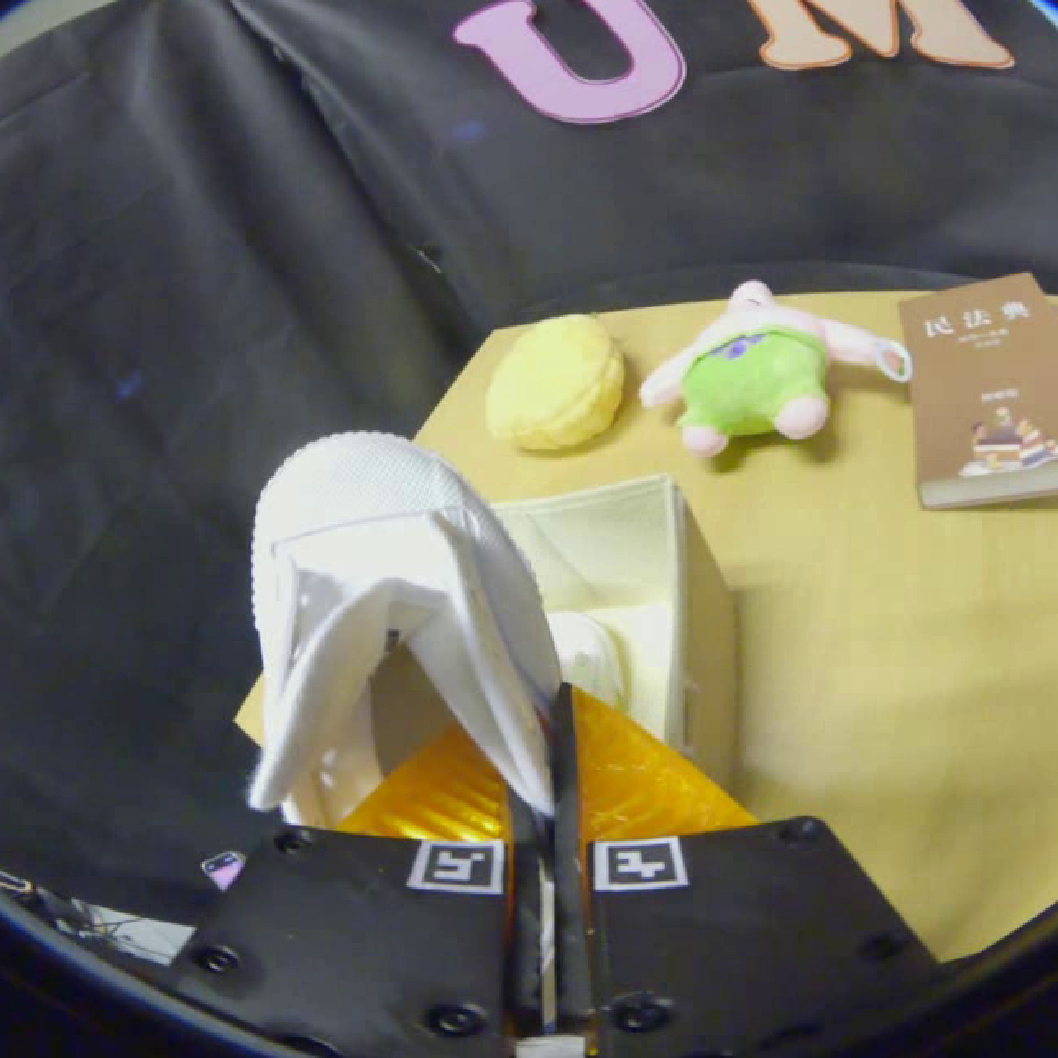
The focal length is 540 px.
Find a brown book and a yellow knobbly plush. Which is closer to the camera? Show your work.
Brown book: pixel (984, 344), depth ≈ 35.3 cm
Yellow knobbly plush: pixel (554, 398), depth ≈ 53.5 cm
Comparison: 35.3 < 53.5
Closer to the camera: brown book
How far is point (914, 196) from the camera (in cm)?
50.3
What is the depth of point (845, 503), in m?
0.396
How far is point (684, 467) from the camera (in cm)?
50.3
